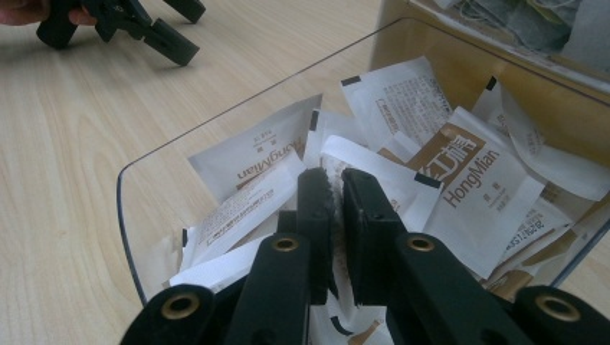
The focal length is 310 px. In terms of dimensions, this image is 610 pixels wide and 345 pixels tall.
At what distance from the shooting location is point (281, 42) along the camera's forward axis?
32.1 centimetres

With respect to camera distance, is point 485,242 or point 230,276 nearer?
point 230,276

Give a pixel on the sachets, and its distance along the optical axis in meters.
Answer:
[461,187], 0.123 meters

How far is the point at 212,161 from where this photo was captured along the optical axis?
139 millimetres

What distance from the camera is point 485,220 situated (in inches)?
4.65

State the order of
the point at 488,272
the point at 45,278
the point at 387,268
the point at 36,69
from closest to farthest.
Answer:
the point at 387,268 → the point at 488,272 → the point at 45,278 → the point at 36,69

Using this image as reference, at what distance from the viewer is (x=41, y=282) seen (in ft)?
0.491

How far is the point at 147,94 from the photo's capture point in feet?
0.830

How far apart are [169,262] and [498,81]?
17.7 cm

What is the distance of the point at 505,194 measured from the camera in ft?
0.413

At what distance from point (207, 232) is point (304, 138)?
0.062m

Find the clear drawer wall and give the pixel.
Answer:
[176,161]

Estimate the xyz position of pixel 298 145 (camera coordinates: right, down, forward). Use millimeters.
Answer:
(-2, -13, 153)

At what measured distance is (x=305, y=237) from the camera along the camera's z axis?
74 mm

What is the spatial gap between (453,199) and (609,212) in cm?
5.3

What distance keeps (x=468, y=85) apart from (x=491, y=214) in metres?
0.065

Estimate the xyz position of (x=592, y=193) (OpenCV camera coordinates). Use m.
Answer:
(0.111, 0.008, 0.119)

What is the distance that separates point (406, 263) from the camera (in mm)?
64

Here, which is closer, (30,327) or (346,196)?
(346,196)
